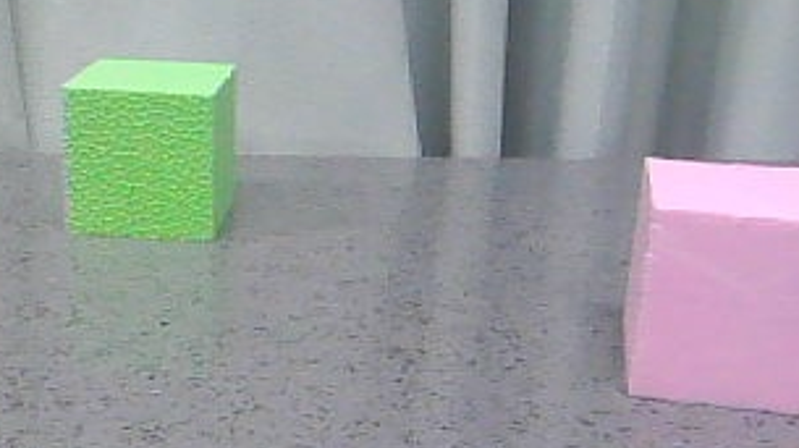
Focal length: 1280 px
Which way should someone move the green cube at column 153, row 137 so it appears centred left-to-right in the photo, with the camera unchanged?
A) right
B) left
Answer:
A) right
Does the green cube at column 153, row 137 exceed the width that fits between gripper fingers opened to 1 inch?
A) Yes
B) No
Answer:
A) Yes
